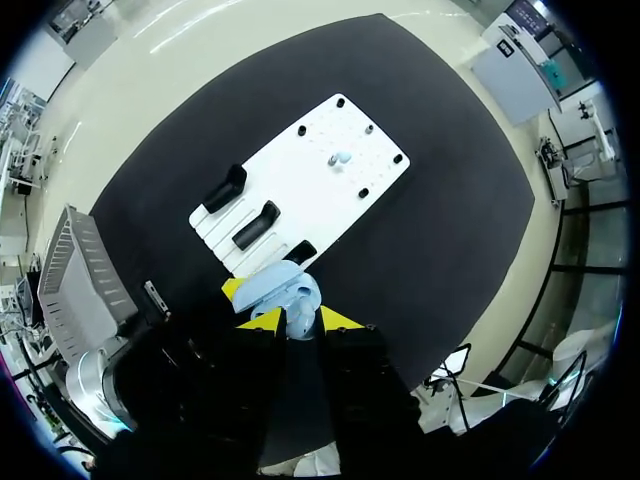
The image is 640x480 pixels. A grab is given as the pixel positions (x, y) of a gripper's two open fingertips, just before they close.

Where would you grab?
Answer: [[325, 146], [348, 180]]

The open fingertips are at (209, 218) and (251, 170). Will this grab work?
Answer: Yes

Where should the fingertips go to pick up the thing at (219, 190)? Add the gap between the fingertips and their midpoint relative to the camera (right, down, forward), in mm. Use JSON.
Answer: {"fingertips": [[218, 181], [240, 205]], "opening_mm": 47, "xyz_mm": [-101, -52, 255]}

